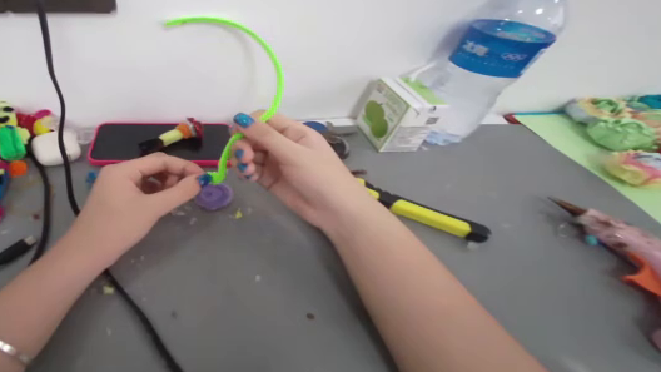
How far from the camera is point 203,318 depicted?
29.3cm

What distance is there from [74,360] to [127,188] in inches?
5.55

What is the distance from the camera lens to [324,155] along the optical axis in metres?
0.291

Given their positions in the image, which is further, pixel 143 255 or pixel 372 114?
pixel 372 114

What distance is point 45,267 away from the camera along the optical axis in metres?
0.229

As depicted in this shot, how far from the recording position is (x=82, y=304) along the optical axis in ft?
0.884

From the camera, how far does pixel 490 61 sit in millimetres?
383

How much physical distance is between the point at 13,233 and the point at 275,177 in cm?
22.2

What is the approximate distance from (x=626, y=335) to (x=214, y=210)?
0.985 feet

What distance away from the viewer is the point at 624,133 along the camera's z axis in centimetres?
54.3

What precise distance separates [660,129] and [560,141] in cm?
9.6

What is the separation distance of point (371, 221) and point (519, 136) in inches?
13.52

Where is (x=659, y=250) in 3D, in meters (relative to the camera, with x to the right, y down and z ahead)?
(0.235, 0.052, 0.426)

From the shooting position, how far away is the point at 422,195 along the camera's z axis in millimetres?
417

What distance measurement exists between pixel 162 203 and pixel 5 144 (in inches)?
6.83

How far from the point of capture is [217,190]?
354 mm

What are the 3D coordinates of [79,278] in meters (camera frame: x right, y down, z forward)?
(-0.157, 0.083, 0.243)

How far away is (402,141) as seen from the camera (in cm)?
44.2

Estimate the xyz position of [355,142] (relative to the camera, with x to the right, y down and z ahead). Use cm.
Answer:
(2.6, -6.2, 45.7)
